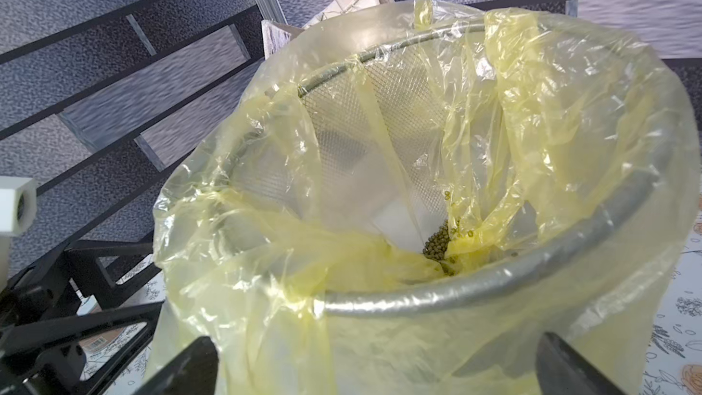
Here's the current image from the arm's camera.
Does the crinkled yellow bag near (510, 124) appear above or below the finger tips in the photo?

above

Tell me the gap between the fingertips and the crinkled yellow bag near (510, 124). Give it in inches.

7.6

